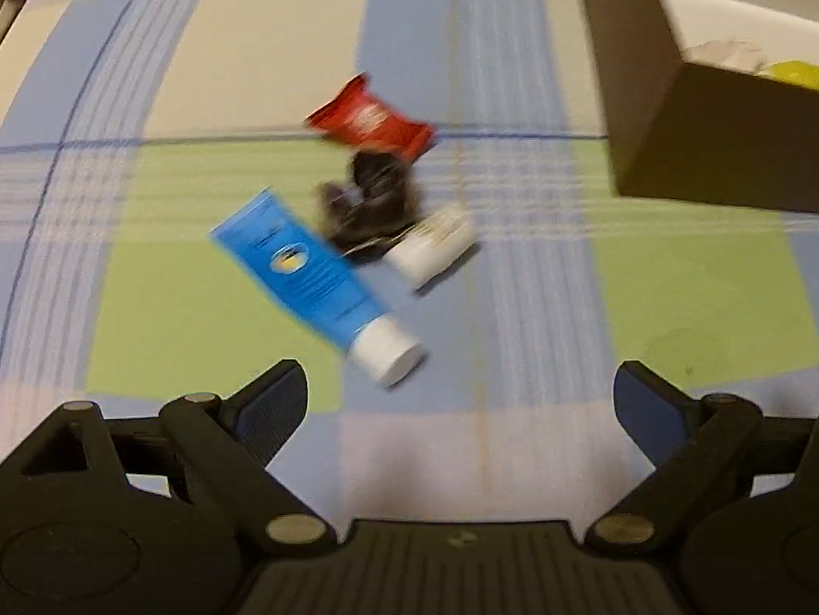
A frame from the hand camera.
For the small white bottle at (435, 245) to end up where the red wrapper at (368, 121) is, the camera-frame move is 4 cm to the left, 7 cm up and 4 cm forward.
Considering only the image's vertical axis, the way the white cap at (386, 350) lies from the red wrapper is down.
